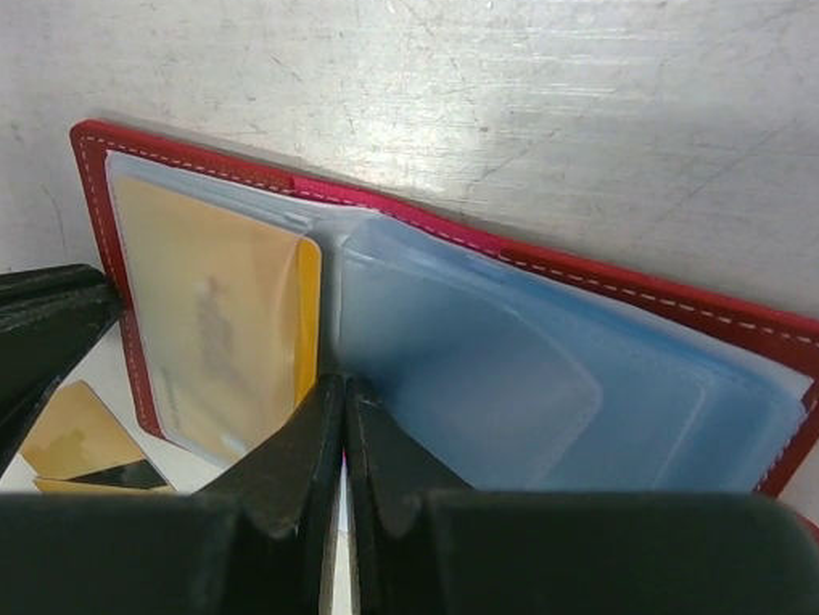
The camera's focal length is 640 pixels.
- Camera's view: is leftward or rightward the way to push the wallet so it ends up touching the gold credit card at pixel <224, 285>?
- Leftward.
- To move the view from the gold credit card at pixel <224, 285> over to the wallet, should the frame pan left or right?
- Right.
